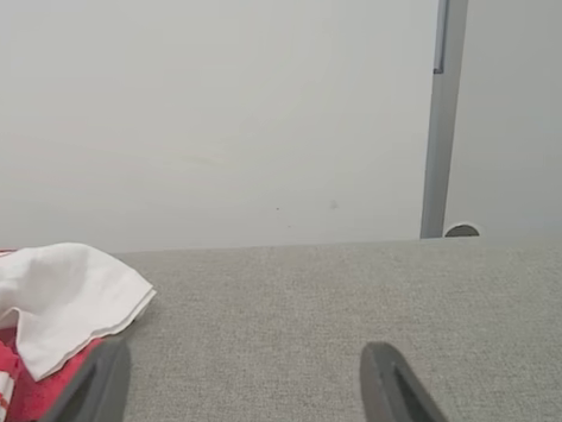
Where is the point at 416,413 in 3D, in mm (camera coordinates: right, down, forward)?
(21, 31, 89)

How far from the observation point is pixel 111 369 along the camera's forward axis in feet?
0.309

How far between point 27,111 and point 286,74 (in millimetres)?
284

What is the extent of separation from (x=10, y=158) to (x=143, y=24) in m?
0.216

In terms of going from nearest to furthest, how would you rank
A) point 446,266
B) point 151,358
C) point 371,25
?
point 151,358, point 446,266, point 371,25

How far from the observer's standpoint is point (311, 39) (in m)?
0.620

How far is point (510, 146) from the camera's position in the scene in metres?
0.680

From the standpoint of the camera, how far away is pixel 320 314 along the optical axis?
0.375m

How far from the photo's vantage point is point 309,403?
297 mm

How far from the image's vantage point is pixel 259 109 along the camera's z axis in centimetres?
64.4

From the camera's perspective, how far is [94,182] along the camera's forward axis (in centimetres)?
66.7

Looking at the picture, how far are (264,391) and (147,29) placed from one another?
43.3cm

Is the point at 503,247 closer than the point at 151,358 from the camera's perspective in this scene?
No

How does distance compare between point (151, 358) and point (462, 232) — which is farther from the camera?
point (462, 232)

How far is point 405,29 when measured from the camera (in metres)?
0.619

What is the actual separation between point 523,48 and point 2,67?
546mm

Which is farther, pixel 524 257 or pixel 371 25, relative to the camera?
pixel 371 25

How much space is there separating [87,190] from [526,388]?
0.517 m

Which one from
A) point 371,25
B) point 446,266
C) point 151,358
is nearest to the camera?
point 151,358

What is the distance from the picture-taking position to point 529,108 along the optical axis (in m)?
0.665

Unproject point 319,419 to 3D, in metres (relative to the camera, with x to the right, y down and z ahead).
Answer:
(0.019, 0.103, 0.288)

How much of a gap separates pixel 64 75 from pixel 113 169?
0.112 meters

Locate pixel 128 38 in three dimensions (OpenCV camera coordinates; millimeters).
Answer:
(-157, -177, 612)
